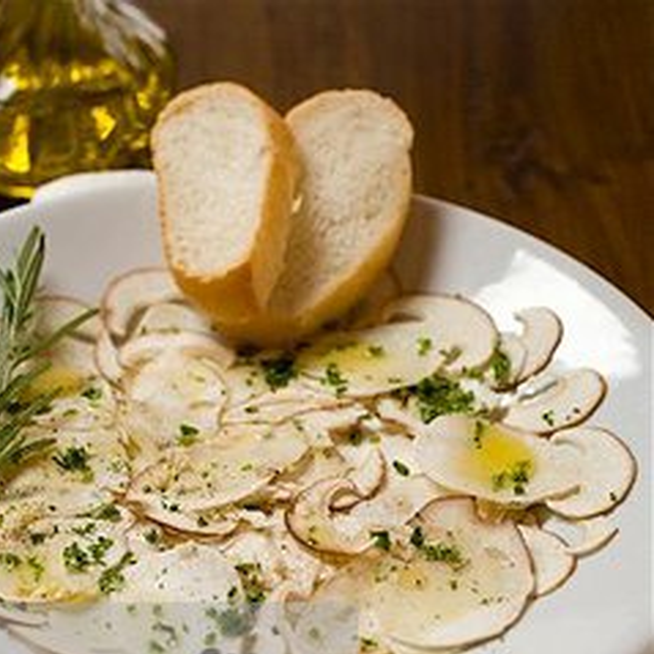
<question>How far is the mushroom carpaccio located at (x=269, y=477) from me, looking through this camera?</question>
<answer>77.9 cm.</answer>
